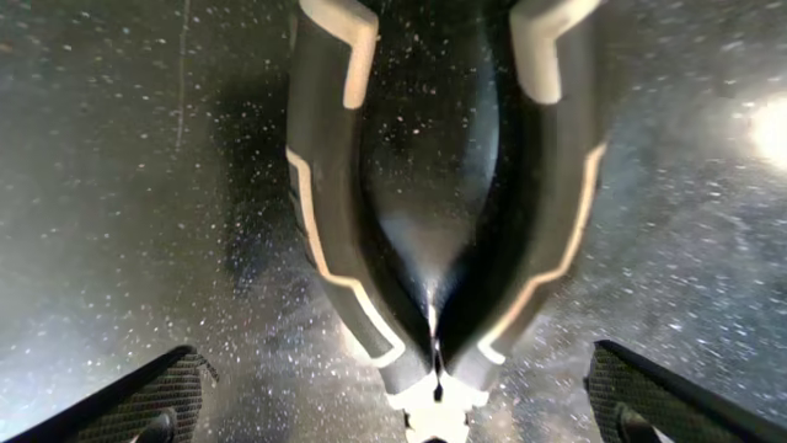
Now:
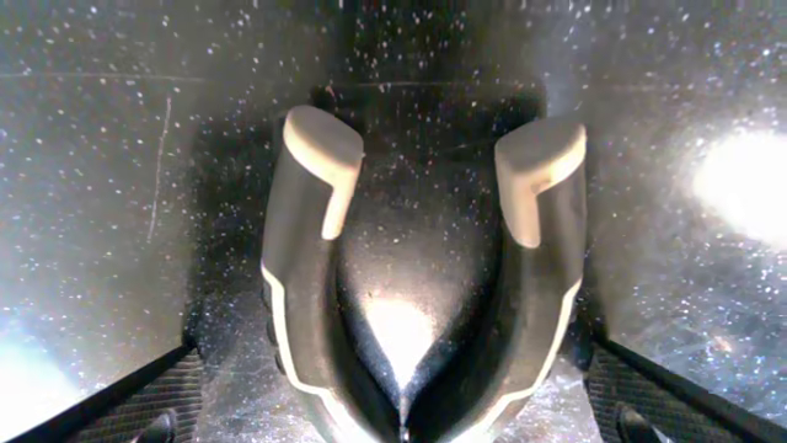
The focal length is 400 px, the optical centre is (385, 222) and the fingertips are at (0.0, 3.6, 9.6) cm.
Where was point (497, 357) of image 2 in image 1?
[522, 240]
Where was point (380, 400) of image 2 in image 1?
[409, 303]
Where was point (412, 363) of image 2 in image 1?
[439, 268]
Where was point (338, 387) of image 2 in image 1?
[368, 279]
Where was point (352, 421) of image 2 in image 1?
[383, 316]
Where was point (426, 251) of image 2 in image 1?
[446, 141]
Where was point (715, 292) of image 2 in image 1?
[746, 170]
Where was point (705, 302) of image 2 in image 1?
[736, 182]
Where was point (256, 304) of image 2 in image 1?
[283, 210]
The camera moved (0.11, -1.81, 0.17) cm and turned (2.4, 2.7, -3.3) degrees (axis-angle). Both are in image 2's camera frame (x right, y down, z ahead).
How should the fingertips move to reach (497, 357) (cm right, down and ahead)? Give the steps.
In image 1: (522, 240)
Lens distortion: small
Without the rotation = (522, 240) rotated by (-2.4, -2.7, 3.3) degrees = (500, 264)
Shift in y = 264 − 357 = -93 px
Pixels from centre = 264 − 222 = 42 px
Depth = (focal length × move down − pixels from centre × move ahead) / shift = (400 × (-1.81) − 42 × 0.17) / (-93) = (-724 − 7.14) / (-93) = -731.14 / (-93) = 7.9 cm
Right of the camera = (x − centre x) × depth / focal length = (497 − 385) × 7.9 / 400 = 2.2 cm
Down from the camera = (y − centre y) × depth / focal length = (357 − 222) × 7.9 / 400 = 2.7 cm
Offset = (right, down, depth) − fingertips = (2.2, 2.7, 7.9) − (0.0, 3.6, 9.6) = (2.2, -0.9, -1.7) cm
Would the fingertips close on that exact spot? maybe
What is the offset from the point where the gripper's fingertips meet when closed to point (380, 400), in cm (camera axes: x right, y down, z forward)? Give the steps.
In image 1: (409, 303)
Lens distortion: small
Without the rotation = (409, 303) rotated by (-2.4, -2.7, 3.3) degrees = (385, 321)
Shift in y = 321 − 400 = -79 px
Pixels from centre = 321 − 222 = 99 px
Depth = (focal length × move down − pixels from centre × move ahead) / shift = (400 × (-1.81) − 99 × 0.17) / (-79) = (-724 − 16.83) / (-79) = -740.83 / (-79) = 9.4 cm
Right of the camera = (x − centre x) × depth / focal length = (380 − 385) × 9.4 / 400 = -0.1 cm
Down from the camera = (y − centre y) × depth / focal length = (400 − 222) × 9.4 / 400 = 4.2 cm
Offset = (right, down, depth) − fingertips = (-0.1, 4.2, 9.4) − (0.0, 3.6, 9.6) = (-0.1, 0.6, -0.2) cm
Would the fingertips close on that exact spot? yes
